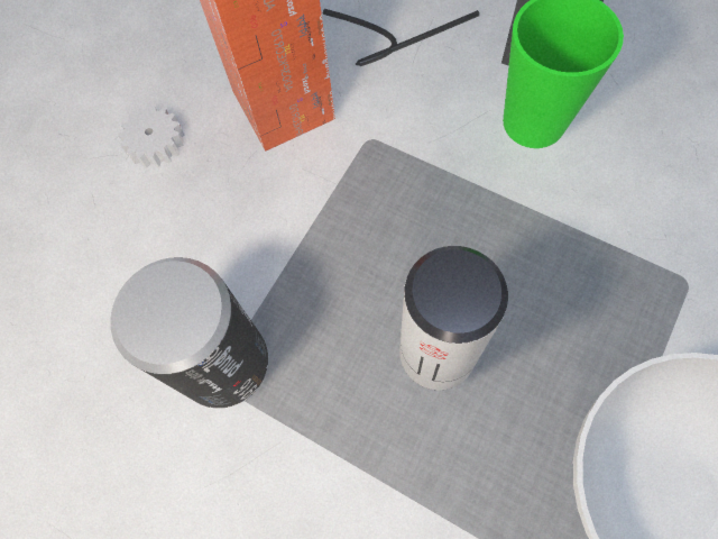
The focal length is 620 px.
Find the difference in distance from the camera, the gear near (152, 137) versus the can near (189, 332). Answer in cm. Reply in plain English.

The gear near (152, 137) is 17 cm farther back.

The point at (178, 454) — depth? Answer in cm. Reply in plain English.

The depth is 42 cm.

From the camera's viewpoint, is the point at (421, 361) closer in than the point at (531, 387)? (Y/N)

Y

